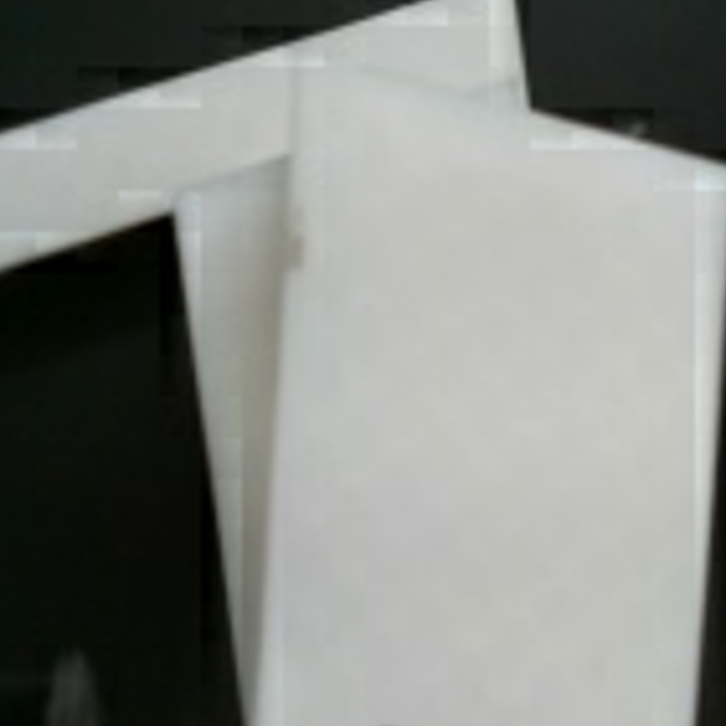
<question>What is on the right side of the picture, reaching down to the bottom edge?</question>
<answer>It is a broad, plain, pale panel-like piece with straight edges.</answer>
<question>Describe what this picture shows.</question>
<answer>A blurry close-up shows pale, flat-looking pieces with straight edges overlapping against a very dark background.</answer>
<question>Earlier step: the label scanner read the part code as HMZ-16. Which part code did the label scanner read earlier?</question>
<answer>HMZ-16</answer>
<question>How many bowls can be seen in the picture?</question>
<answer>None</answer>
<question>Estimate how far from the lens the point at column 491, row 409 is. A rough figure will do. Don't use digits.</question>
<answer>Ten centimetres.</answer>
